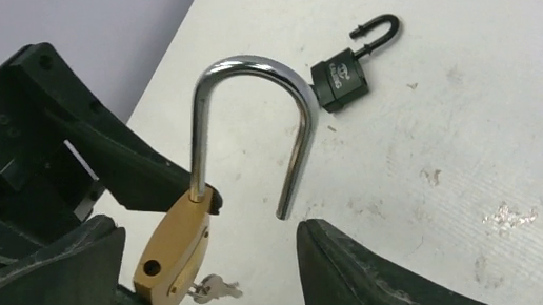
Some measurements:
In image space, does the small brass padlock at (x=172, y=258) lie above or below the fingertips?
below
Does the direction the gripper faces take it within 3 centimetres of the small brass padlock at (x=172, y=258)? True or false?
false
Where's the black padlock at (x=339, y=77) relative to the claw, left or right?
right
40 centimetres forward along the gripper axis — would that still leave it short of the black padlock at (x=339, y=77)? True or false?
false
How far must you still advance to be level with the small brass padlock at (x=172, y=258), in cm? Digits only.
1.3
